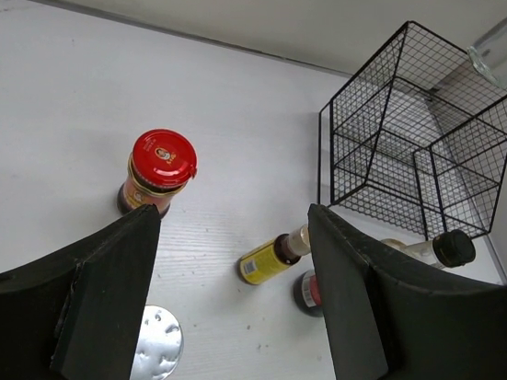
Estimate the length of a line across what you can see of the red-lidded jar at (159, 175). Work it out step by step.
True size ~ 5.9 cm
Opposite edges: (128, 166), (185, 183)
Apparent size = sqrt((185 - 128)**2 + (183 - 166)**2) = 59 px
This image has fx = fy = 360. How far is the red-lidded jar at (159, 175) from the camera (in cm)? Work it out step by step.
Distance = focal length * true size / apparent size = 360 * 5.9 / 59 = 36.0 cm
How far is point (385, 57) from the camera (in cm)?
72.9
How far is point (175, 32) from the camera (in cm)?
64.4
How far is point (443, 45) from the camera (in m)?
0.808
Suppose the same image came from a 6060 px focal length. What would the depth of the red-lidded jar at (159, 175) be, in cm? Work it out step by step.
Distance = focal length * true size / apparent size = 6060 * 5.9 / 59 = 606.0 cm
